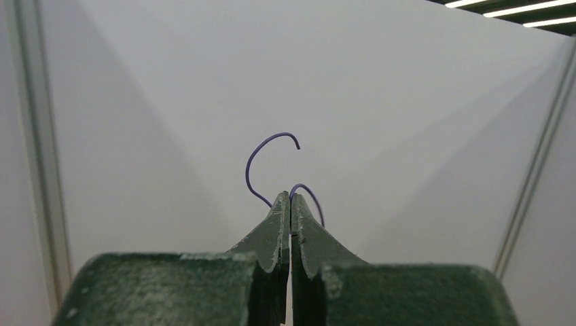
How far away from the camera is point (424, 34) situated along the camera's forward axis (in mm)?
514

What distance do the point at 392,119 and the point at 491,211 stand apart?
39.1 cm

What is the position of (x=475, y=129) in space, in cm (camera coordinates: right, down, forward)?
(38.4, -7.7, 61.3)

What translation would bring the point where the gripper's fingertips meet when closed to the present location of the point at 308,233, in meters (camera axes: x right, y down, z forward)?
(0.006, 0.004, -0.056)

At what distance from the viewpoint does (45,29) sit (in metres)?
0.39

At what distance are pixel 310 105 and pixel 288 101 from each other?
1.56 inches

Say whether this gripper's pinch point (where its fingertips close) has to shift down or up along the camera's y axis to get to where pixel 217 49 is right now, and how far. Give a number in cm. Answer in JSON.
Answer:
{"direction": "up", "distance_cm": 19.4}

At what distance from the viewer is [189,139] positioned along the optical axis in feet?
1.58

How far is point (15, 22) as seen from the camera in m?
0.37

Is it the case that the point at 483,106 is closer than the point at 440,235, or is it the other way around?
the point at 483,106

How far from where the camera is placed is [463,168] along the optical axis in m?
0.64

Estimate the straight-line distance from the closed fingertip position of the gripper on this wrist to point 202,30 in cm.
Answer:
37.9

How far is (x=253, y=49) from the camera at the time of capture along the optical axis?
457 mm

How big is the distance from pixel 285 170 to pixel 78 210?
351 mm

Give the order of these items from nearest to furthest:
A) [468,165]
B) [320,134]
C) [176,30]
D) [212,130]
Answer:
1. [176,30]
2. [212,130]
3. [320,134]
4. [468,165]

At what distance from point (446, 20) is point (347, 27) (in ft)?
0.62

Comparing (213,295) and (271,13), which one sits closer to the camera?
(213,295)

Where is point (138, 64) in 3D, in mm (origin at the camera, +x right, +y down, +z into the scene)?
(-227, -148, 426)

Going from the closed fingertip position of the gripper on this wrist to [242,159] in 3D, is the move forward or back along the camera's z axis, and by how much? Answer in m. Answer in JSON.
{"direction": "forward", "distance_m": 0.366}

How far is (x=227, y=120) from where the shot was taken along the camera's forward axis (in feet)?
1.59

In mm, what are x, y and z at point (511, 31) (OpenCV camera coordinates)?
(416, -255, 552)

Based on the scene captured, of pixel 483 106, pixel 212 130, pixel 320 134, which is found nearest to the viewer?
pixel 212 130

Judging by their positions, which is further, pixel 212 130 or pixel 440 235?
pixel 440 235

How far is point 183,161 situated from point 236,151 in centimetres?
8.8

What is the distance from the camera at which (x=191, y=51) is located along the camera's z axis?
1.434 feet

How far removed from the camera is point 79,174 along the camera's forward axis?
1.504 feet
